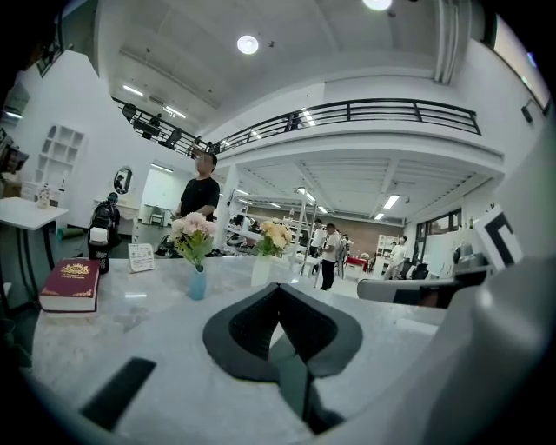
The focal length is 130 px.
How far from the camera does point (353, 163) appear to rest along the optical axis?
2470 mm

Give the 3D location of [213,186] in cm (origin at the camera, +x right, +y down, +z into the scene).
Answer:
(-70.6, -34.3, 132.4)

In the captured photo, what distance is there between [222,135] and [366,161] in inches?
250.49

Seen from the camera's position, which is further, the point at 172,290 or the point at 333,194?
the point at 333,194

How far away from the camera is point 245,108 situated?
3.90m

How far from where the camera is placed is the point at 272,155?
2.50 metres

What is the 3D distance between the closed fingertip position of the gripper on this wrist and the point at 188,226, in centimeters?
39.3

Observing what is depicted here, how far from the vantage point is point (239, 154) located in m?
3.12

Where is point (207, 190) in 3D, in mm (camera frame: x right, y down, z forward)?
(-750, -287, 1275)

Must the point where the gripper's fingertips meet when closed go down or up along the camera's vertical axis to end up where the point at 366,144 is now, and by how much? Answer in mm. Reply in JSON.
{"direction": "up", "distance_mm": 1132}

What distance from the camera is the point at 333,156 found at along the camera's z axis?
2028mm

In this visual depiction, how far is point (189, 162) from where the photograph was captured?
13.806 ft

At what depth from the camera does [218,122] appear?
15.961 ft

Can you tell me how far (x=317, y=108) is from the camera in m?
2.30

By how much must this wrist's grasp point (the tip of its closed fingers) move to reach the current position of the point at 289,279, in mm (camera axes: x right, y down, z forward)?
(65, 338, 674)

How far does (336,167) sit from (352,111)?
4.089ft

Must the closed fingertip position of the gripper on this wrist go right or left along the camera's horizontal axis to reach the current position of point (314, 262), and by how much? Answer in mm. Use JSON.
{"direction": "right", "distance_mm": 757}

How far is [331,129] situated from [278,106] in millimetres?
3142

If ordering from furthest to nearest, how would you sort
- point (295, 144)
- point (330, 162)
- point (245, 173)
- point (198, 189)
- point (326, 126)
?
point (245, 173) > point (330, 162) > point (295, 144) > point (326, 126) > point (198, 189)

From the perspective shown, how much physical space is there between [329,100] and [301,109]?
68.6 cm

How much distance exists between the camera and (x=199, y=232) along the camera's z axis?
0.38 metres

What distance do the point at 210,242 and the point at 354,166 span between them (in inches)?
122.96

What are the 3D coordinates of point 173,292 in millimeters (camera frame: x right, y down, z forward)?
(-377, 269, 360)

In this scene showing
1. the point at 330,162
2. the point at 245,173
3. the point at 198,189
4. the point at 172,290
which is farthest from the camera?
the point at 245,173

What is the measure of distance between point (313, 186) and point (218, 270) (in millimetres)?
3688

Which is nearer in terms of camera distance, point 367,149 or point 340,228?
point 367,149
